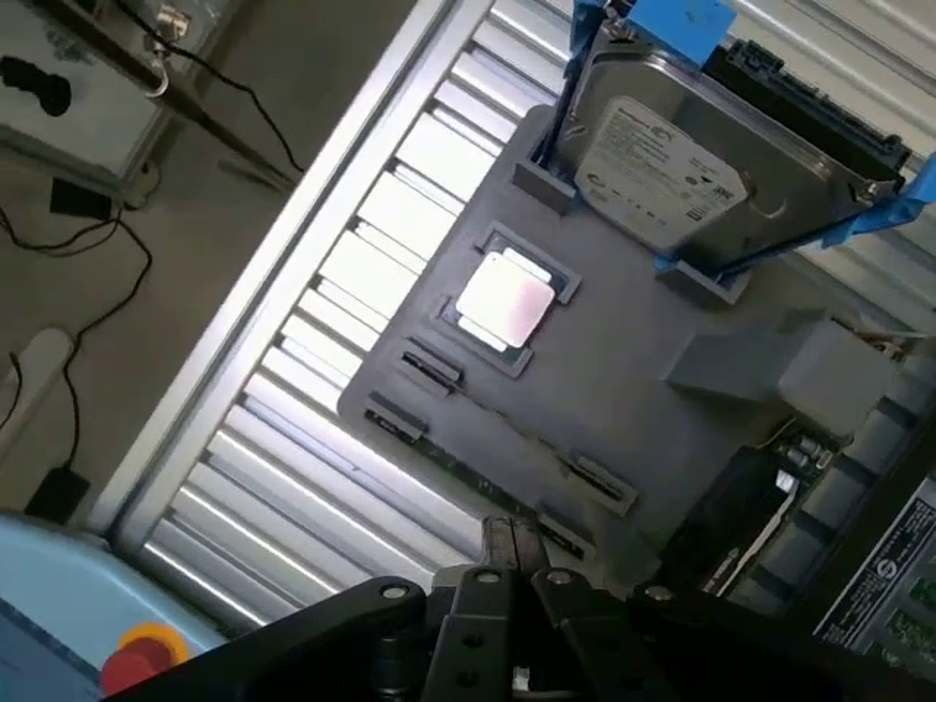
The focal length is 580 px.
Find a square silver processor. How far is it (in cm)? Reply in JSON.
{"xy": [508, 296], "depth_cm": 30.2}
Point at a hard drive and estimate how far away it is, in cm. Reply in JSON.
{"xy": [723, 161], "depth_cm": 19.4}
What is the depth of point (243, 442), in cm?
33.4
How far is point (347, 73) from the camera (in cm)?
111.1
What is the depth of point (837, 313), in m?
0.314
